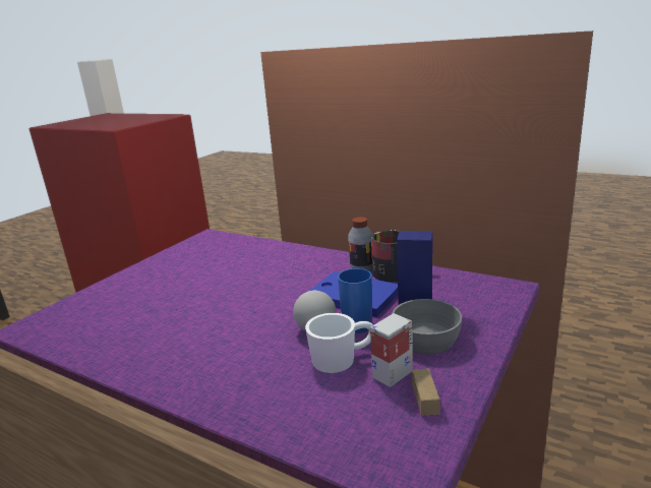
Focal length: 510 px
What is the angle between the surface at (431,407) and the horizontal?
about 90 degrees
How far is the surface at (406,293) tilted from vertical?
about 0 degrees
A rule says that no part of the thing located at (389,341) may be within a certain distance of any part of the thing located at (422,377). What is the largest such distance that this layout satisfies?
about 0.017 m
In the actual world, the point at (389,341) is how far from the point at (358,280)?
about 0.194 m
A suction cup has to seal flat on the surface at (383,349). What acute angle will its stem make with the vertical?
about 90 degrees
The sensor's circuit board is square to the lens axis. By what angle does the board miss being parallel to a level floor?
about 68 degrees
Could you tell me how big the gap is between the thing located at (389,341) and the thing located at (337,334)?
about 0.037 m
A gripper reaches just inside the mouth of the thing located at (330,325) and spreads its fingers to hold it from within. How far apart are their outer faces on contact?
about 0.063 m
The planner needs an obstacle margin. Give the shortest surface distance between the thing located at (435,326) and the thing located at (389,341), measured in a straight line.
about 0.027 m
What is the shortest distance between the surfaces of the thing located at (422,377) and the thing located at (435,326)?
about 0.058 m
